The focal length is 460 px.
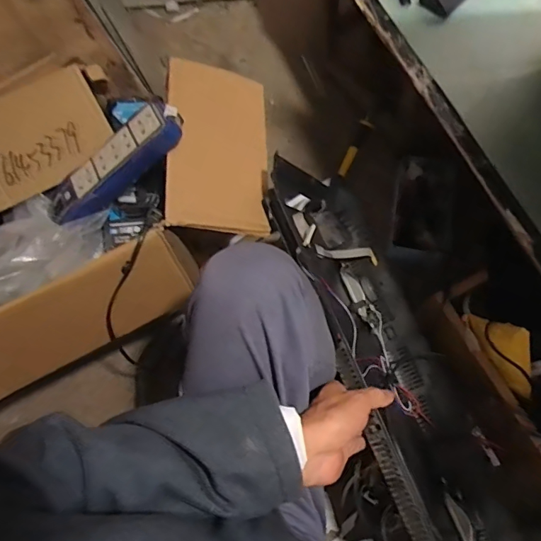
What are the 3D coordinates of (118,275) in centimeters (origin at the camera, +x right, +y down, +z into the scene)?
(-18.5, 0.7, 57.1)

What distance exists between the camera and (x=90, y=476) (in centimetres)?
33.2

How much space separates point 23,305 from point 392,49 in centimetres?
56.1

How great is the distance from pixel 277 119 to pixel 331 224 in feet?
1.102

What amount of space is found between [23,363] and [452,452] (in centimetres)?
59.9

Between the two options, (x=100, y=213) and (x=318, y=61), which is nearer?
(x=100, y=213)

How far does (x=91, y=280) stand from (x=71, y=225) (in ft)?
0.265

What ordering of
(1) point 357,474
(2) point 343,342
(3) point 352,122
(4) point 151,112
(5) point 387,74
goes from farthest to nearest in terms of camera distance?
1. (3) point 352,122
2. (5) point 387,74
3. (1) point 357,474
4. (4) point 151,112
5. (2) point 343,342

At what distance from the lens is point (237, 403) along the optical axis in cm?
37.6

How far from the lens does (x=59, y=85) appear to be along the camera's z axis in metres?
0.652

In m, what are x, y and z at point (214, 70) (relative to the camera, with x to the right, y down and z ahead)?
(-0.073, -0.264, 0.626)

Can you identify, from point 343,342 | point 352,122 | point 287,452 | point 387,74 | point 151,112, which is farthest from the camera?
point 352,122

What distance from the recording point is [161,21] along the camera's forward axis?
107.1 cm

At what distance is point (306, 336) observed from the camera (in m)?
0.414

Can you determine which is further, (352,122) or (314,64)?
(314,64)

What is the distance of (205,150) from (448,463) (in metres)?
0.561

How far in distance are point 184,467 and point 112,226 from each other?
1.161 ft

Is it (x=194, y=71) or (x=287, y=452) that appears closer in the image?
(x=287, y=452)

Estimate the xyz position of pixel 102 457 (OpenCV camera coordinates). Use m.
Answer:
(-0.126, 0.141, 0.348)

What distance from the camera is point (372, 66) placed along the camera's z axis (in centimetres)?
81.9

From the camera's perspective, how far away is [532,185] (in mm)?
584

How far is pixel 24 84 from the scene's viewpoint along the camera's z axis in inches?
23.89

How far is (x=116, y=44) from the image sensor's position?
2.229ft
